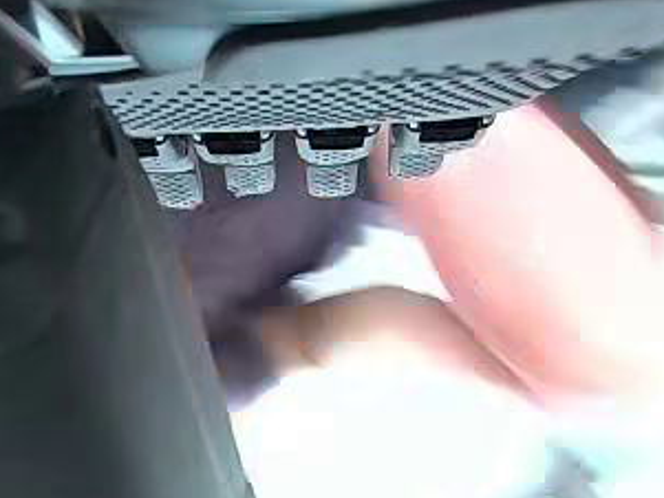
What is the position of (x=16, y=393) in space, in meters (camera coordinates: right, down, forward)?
(-0.024, 0.011, 0.048)

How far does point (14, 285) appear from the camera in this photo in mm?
47

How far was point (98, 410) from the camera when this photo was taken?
0.173ft

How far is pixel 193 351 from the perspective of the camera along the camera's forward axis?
7.6cm

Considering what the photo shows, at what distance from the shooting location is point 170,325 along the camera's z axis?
6.6 cm

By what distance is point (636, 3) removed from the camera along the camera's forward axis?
5.8cm

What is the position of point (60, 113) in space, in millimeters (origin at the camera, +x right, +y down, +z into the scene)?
(-21, -11, 52)

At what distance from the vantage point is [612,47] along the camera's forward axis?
0.223ft

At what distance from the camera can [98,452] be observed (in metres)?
0.053

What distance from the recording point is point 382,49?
65mm

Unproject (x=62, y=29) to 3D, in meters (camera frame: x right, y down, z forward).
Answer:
(-0.022, -0.017, 0.053)

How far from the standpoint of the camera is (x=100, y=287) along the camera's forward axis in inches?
2.11
